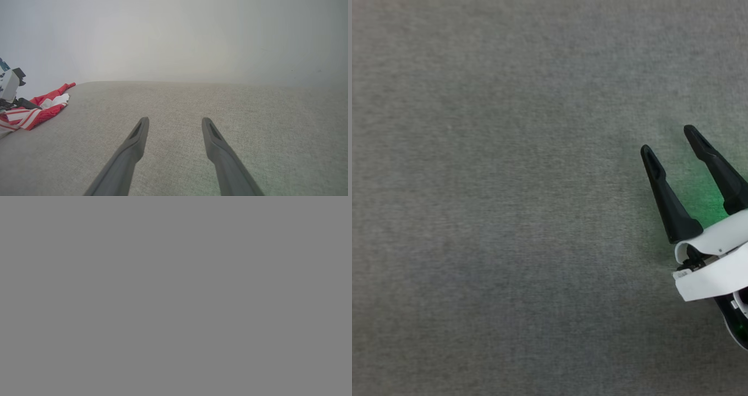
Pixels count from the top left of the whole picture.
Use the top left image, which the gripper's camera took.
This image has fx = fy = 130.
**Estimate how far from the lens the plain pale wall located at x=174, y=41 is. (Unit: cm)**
47.4 cm from the camera.

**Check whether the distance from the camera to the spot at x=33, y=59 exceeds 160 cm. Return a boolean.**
False

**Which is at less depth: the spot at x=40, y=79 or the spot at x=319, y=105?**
The spot at x=319, y=105 is in front.

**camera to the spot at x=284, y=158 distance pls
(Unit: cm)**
Somewhere near 13.0 cm.

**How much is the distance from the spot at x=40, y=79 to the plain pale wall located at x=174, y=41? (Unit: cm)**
Approximately 88.8 cm.

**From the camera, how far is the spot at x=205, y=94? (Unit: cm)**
It's roughly 25.5 cm from the lens.

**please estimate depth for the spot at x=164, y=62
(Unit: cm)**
Close to 53.5 cm.

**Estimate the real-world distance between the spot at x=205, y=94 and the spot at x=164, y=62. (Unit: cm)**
My estimate is 32.6 cm.

